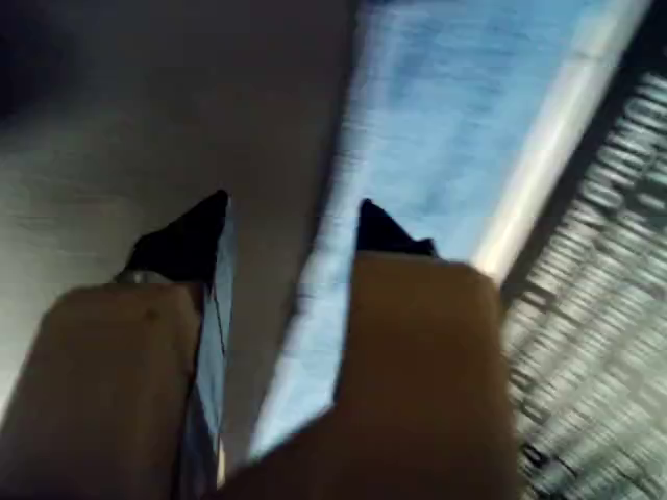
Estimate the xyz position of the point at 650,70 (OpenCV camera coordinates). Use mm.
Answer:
(298, -166, 478)

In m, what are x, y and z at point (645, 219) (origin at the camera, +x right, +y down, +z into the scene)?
(0.346, -0.041, 0.563)

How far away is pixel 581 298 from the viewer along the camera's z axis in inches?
26.59

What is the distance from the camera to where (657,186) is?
0.536m

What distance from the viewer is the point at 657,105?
0.492 metres

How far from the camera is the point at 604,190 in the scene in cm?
57.2

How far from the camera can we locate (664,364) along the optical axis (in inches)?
25.70

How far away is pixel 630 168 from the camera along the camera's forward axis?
0.542 meters

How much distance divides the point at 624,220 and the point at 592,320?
0.160 m

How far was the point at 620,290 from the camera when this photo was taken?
24.90 inches

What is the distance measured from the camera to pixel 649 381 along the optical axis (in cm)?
68.1

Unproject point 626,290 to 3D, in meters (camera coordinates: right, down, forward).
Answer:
(0.363, 0.036, 0.627)

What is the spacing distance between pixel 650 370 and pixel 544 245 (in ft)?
0.674

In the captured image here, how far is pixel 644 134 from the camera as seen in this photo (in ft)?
1.688
